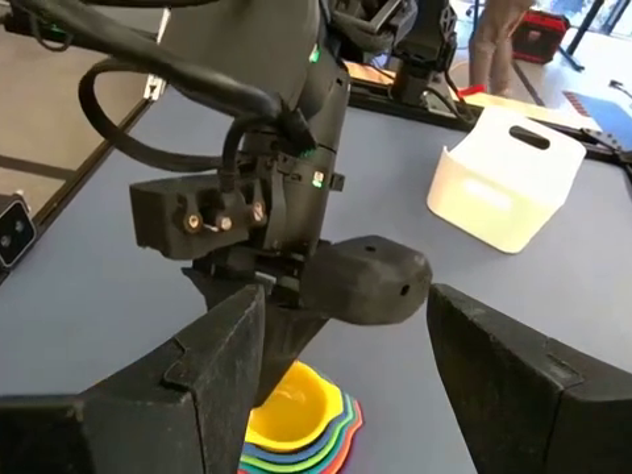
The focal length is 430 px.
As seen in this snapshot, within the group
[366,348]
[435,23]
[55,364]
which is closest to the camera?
[55,364]

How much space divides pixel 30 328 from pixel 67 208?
0.457 feet

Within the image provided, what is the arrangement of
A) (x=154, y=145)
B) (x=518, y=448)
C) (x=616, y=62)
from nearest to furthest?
(x=518, y=448) < (x=154, y=145) < (x=616, y=62)

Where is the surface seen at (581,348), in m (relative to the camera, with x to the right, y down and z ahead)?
(0.252, 0.106, 0.405)

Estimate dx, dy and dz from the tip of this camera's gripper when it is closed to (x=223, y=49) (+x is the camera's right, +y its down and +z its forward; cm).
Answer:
(-4.7, -9.0, 5.5)

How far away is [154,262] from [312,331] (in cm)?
19.6

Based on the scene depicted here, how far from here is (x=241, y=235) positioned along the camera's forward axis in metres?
0.211

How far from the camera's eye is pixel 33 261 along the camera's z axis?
0.364 metres

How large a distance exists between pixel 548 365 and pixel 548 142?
589 millimetres

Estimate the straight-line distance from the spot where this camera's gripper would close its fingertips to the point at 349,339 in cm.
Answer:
26.6

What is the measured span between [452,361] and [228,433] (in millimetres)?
48

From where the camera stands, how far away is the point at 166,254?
189mm

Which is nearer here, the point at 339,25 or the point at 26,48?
the point at 339,25

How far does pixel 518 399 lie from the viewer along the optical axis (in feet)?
0.227

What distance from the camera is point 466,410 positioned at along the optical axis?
0.087m

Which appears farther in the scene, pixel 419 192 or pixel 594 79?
pixel 594 79

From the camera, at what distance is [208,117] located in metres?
0.581

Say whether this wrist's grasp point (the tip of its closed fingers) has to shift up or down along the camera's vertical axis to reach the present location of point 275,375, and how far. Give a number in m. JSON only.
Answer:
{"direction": "down", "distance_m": 0.063}

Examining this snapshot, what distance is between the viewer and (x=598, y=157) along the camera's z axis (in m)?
0.706

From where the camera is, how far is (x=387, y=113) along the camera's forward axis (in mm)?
681

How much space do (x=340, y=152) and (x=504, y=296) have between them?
27.4 cm

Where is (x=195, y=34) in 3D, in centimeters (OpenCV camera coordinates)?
(-4.7, -7.9, 16.8)

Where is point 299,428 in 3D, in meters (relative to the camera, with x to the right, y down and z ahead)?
(-0.011, 0.125, 0.282)

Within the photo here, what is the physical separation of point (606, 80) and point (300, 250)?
4.696 metres

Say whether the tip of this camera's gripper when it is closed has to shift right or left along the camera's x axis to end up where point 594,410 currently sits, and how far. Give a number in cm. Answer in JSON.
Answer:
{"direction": "right", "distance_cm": 2.4}

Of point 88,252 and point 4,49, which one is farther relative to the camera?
point 4,49

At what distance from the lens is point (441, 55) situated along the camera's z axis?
629 millimetres
